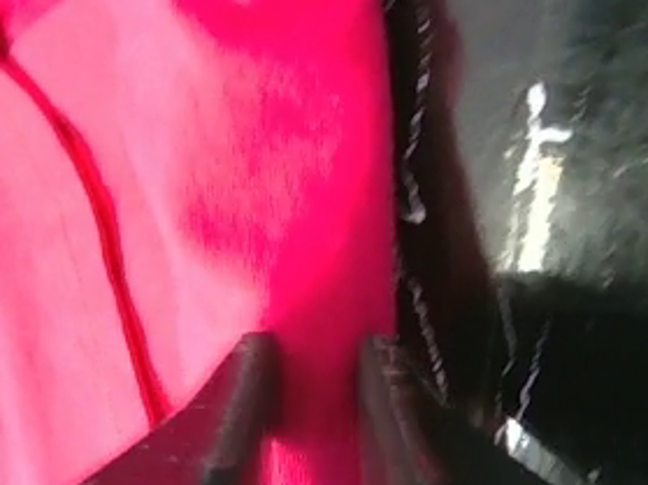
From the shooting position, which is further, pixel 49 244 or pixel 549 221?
pixel 49 244

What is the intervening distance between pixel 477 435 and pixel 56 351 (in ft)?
0.51

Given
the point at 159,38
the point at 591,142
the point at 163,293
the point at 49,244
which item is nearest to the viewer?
the point at 591,142

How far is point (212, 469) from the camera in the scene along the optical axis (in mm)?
90

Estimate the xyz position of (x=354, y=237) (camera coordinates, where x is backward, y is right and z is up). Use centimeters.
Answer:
(-14.2, 0.5, 0.1)

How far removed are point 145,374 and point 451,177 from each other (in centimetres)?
9.1

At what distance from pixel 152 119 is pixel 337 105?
0.04 metres

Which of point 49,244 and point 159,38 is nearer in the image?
point 159,38

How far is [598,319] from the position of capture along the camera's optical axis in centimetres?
12.8

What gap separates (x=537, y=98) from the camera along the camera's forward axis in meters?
0.13

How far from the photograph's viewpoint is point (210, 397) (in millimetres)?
114

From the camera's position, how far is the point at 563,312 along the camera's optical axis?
13.3 centimetres

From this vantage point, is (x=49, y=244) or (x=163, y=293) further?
(x=49, y=244)

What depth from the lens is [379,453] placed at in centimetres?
11.9

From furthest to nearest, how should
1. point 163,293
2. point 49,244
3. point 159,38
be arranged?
1. point 49,244
2. point 163,293
3. point 159,38

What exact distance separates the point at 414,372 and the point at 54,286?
0.13m

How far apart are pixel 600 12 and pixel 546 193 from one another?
0.03m

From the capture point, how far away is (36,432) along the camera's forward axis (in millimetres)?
241

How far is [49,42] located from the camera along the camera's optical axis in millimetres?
217

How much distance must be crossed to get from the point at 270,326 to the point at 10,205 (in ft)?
0.41

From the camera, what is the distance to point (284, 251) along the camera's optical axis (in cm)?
14.1

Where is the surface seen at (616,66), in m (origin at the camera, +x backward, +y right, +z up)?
(-0.120, 0.039, 0.023)

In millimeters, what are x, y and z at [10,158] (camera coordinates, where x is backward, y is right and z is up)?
(-237, -82, 22)
